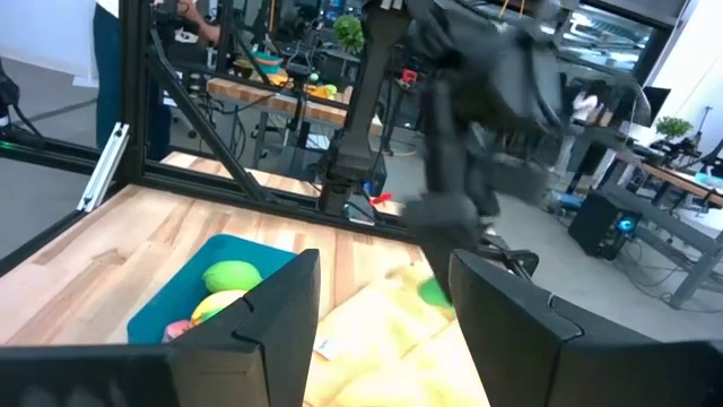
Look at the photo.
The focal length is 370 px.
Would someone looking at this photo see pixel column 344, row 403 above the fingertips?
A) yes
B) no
B) no
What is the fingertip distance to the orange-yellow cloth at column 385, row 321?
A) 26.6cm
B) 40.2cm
B) 40.2cm
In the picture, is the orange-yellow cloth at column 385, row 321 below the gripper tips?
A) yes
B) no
A) yes
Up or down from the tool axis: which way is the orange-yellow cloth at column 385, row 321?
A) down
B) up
A) down
